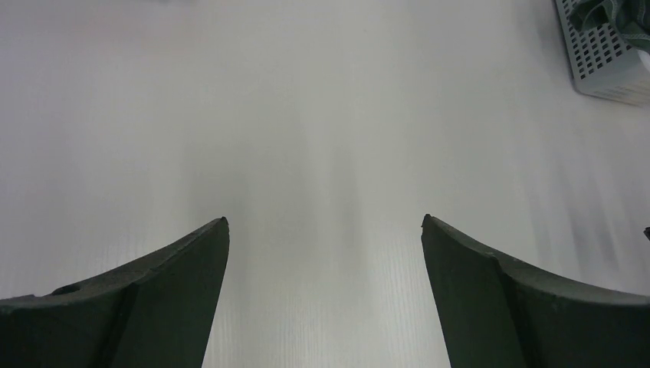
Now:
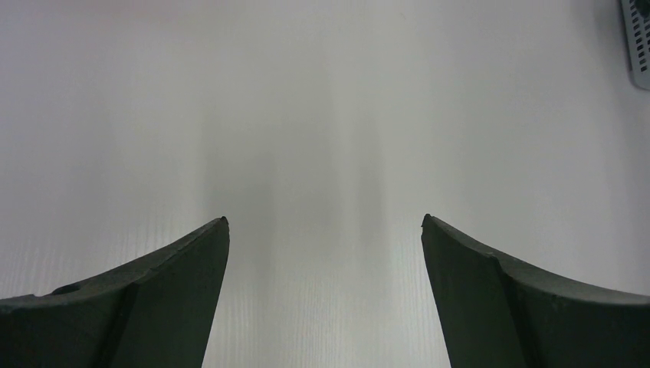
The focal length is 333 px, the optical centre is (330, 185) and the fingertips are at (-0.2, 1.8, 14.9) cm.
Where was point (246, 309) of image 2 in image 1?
[229, 313]
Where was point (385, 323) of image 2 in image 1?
[365, 322]
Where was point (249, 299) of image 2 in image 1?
[231, 303]
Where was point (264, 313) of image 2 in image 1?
[247, 317]
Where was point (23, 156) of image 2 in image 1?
out of view
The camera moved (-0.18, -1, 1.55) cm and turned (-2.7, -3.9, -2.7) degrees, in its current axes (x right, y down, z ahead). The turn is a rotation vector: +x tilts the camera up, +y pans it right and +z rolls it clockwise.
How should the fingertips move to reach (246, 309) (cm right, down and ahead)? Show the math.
In image 1: (229, 313)
Lens distortion: small
Without the rotation = (229, 313) rotated by (2.7, 3.9, 2.7) degrees = (249, 289)
Disparity in y = 289 - 309 = -20 px
Pixels from centre = 289 - 185 = 104 px
Depth = (focal length * move down - pixels from centre * move ahead) / disparity = (333 * (-1) - 104 * 1.55) / (-20) = (-333 - 161.2) / (-20) = -494.2 / (-20) = 24.7 cm
Right of the camera = (x - centre x) * depth / focal length = (246 - 330) * 24.7 / 333 = -6.2 cm
Down from the camera = (y - centre y) * depth / focal length = (309 - 185) * 24.7 / 333 = 9.2 cm
Offset = (right, down, depth) - fingertips = (-6.2, 9.2, 24.7) - (-0.2, 1.8, 14.9) = (-6.0, 7.4, 9.8) cm
If I closed now, would that point be between the fingertips? no
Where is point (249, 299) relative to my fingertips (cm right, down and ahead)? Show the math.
In image 1: (231, 303)
Lens distortion: small
Without the rotation = (231, 303) rotated by (2.7, 3.9, 2.7) degrees = (252, 280)
Disparity in y = 280 - 299 = -19 px
Pixels from centre = 280 - 185 = 95 px
Depth = (focal length * move down - pixels from centre * move ahead) / disparity = (333 * (-1) - 95 * 1.55) / (-19) = (-333 - 147.25) / (-19) = -480.25 / (-19) = 25.3 cm
Right of the camera = (x - centre x) * depth / focal length = (249 - 330) * 25.3 / 333 = -6.2 cm
Down from the camera = (y - centre y) * depth / focal length = (299 - 185) * 25.3 / 333 = 8.7 cm
Offset = (right, down, depth) - fingertips = (-6.2, 8.7, 25.3) - (-0.2, 1.8, 14.9) = (-6.0, 6.9, 10.4) cm
If I closed now, would that point be between the fingertips? no
